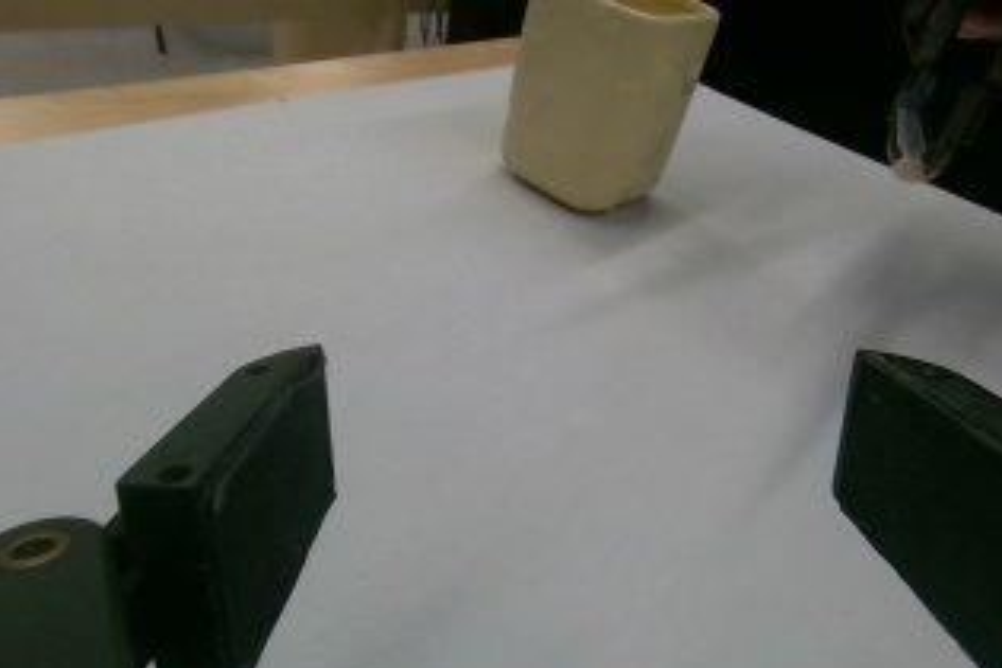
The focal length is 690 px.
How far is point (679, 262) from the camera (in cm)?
38.2
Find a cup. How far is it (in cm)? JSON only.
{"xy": [612, 58], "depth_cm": 34.4}
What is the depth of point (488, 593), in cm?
20.6
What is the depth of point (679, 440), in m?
0.274
